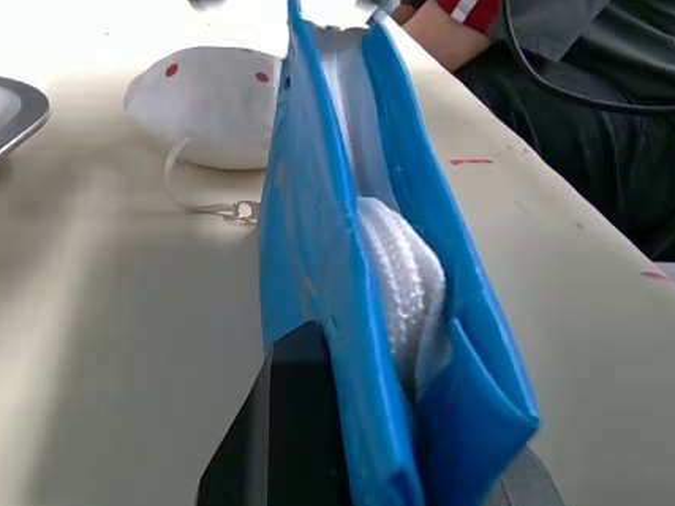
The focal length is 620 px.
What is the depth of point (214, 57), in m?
0.242
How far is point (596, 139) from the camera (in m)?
0.837
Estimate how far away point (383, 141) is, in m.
0.106
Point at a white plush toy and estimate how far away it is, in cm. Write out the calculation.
Location: (203, 98)
Edges: (192, 161), (207, 47)
Apparent size = √((207 − 192)² + (161 − 47)²) = 115 px
Actual size ≈ 4.5 cm
Depth = focal length × actual size ÷ apparent size = 620 × 4.5 ÷ 115 = 24.3 cm
